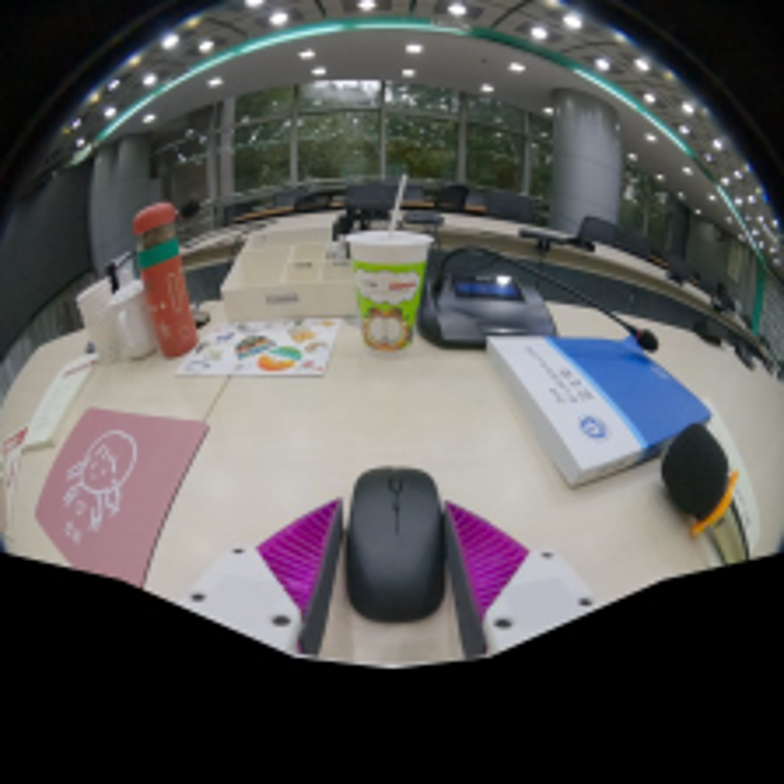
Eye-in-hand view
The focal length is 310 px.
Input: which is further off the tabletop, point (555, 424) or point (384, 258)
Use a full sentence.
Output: Of point (555, 424) and point (384, 258), point (384, 258) is higher.
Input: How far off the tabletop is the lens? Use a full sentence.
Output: The lens's height over the tabletop is 19.1 cm.
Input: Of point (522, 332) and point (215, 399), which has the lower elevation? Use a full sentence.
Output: The one that's lower is point (215, 399).
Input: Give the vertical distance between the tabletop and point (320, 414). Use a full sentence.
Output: Measured up from the tabletop, point (320, 414) is at 0.0 cm.
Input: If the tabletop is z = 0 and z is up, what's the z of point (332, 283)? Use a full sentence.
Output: Point (332, 283) is 5.3 cm above the tabletop.
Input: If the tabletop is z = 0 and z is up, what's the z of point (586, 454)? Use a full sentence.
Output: Relative to the tabletop, the height of point (586, 454) is 2.7 cm.
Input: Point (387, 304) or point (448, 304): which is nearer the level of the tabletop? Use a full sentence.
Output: The one that's lower is point (448, 304).
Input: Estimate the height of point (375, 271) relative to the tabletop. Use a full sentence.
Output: Relative to the tabletop, the height of point (375, 271) is 10.5 cm.
